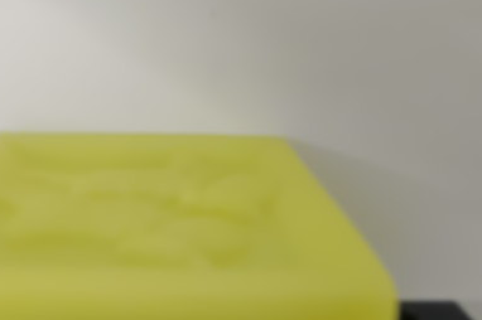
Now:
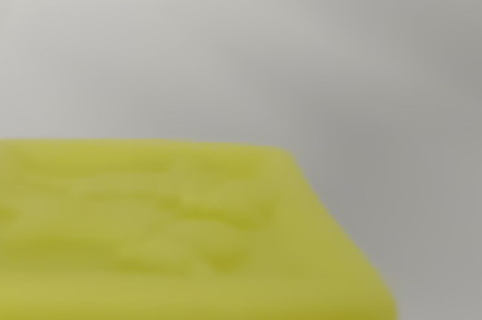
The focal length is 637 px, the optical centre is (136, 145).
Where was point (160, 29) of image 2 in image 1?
[195, 123]
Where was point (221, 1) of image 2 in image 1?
[348, 57]
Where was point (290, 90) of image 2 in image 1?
out of view
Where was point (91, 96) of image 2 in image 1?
hidden
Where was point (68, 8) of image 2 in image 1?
out of view
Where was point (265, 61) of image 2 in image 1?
[448, 196]
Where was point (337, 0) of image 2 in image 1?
out of view
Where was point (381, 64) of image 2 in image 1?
out of view
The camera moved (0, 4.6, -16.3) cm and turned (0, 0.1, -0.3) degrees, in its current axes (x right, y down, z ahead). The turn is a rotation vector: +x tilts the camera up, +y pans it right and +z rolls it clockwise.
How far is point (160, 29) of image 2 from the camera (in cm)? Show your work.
Same point in image 1: (195, 123)
Lens distortion: small
Corrected for the turn = (195, 123) rotated by (0, -0.1, 0.3) degrees = (194, 123)
Parallax in y = 123 − 29 = 94 px
Pixels from centre = 123 − 145 = -22 px
Depth = (focal length × move down − pixels from centre × move ahead) / parallax = (637 × 4.6 − (-22) × (-16.3)) / 94 = (2930.2 − 358.6) / 94 = 2571.6 / 94 = 27.4 cm
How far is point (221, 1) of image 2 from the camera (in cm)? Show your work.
Same point in image 1: (348, 57)
Lens distortion: small
Corrected for the turn = (348, 57) rotated by (0, -0.1, 0.3) degrees = (347, 58)
Parallax in x = 347 − 221 = 126 px
Pixels from centre = 347 − 136 = 211 px
Depth = (focal length × move right − pixels from centre × move ahead) / parallax = (637 × 0 − 211 × (-16.3)) / 126 = (0 − (-3439.3)) / 126 = 3439.3 / 126 = 27.3 cm
